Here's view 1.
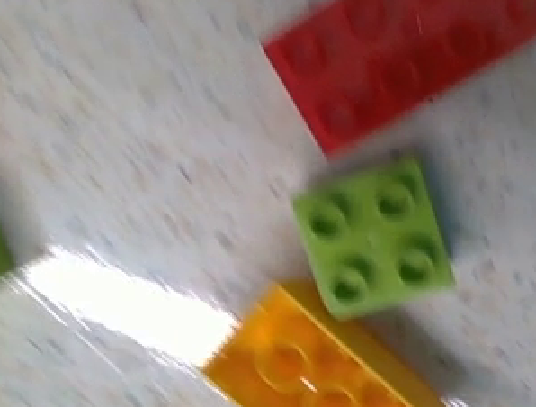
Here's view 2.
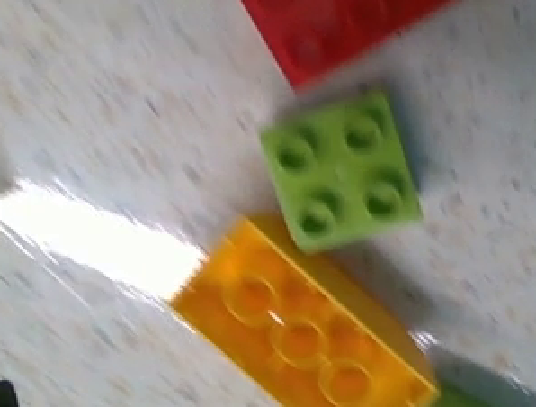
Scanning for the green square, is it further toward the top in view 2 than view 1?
yes
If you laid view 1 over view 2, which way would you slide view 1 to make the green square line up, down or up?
up
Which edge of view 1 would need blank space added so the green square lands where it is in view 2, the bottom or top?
bottom
